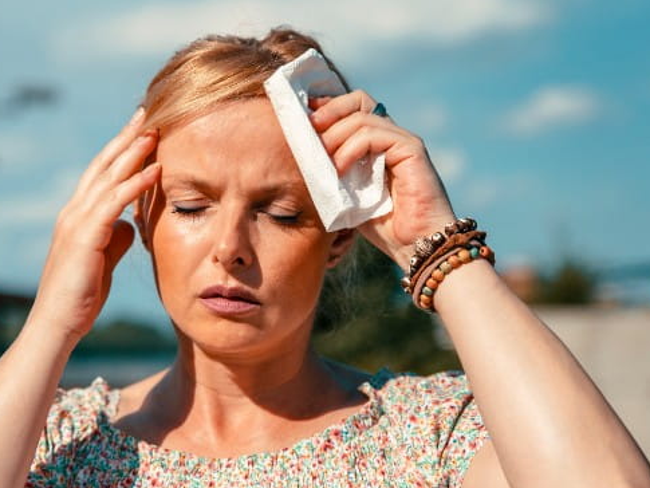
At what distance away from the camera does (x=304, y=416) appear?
203cm

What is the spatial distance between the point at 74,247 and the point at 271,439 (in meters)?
0.48

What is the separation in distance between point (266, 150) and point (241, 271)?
0.67ft

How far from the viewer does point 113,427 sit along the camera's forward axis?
2.00 meters

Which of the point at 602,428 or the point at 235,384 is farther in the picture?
the point at 235,384

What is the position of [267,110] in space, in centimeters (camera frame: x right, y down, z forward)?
(-10, -22, 188)

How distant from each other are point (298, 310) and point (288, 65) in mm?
410

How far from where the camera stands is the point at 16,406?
5.69 ft

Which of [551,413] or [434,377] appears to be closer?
[551,413]

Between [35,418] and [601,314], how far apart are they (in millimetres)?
7921

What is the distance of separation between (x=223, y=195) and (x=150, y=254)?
0.23m

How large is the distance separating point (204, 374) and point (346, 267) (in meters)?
0.40

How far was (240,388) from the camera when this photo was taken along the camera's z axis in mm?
2029

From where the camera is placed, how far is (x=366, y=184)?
1.89 m

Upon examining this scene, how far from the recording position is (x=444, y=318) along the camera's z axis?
1.76 meters

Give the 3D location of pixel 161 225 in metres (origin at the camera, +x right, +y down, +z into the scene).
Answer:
(-0.28, -0.03, 1.89)

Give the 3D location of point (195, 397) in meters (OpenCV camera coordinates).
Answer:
(-0.24, 0.28, 2.05)

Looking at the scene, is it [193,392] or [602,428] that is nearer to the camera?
[602,428]

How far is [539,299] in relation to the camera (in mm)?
11888

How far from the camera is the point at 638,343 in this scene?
9189 mm

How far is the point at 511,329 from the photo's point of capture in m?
1.69
